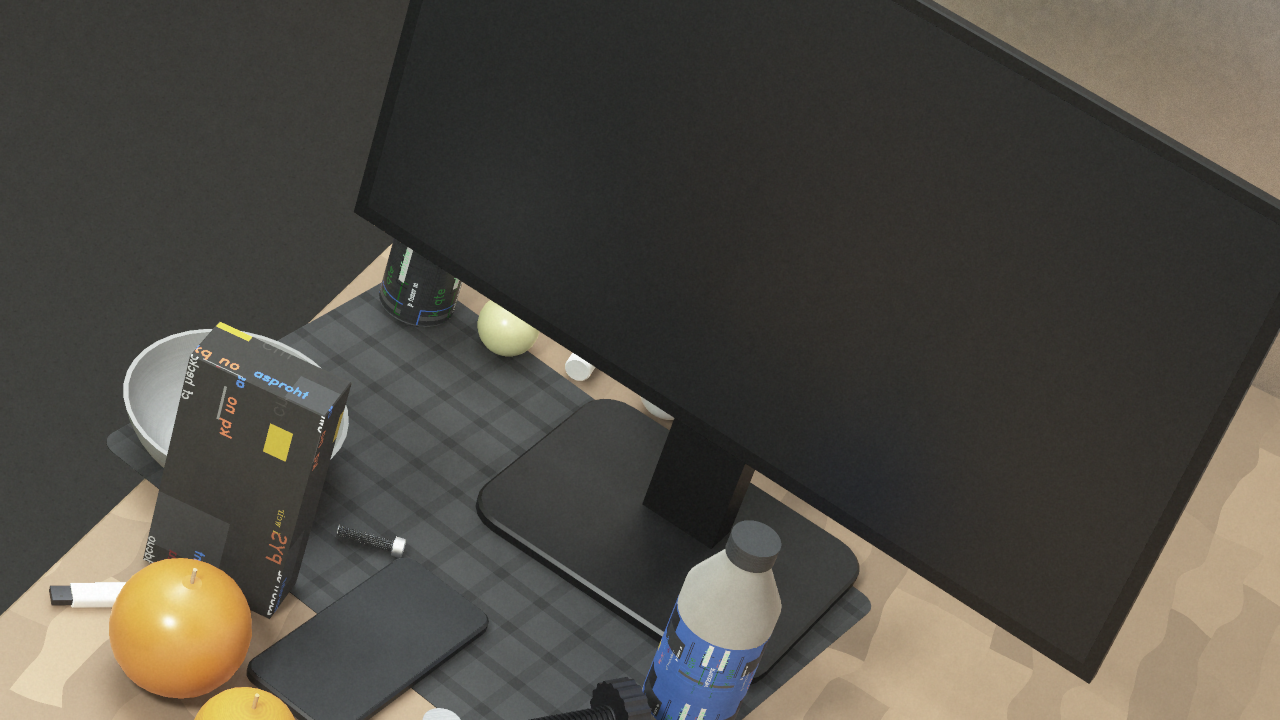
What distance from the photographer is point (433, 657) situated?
5.694 ft

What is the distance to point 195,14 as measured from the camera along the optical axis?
12.684ft

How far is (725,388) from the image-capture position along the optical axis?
179.7 centimetres

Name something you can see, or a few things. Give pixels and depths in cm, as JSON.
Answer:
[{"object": "monitor", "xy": [833, 296], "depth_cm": 172.2}, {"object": "phone", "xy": [369, 645], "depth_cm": 172.9}]

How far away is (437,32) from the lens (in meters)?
1.80

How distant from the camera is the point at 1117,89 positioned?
2125mm

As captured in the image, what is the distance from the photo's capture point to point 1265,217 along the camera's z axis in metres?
1.55

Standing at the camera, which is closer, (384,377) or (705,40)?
(705,40)

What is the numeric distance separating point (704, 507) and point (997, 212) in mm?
330

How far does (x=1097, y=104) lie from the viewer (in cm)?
157.2

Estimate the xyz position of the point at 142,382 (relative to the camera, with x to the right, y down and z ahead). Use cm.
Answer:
(-31.2, 1.4, 181.6)

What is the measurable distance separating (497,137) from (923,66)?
312 millimetres

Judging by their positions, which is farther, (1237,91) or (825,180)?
(1237,91)

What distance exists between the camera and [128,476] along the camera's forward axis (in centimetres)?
316.4

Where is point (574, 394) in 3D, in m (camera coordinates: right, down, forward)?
(-0.045, 0.023, 1.972)

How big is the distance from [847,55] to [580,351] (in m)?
0.31

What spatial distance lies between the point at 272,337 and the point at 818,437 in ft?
5.65

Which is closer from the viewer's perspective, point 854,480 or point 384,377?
point 854,480
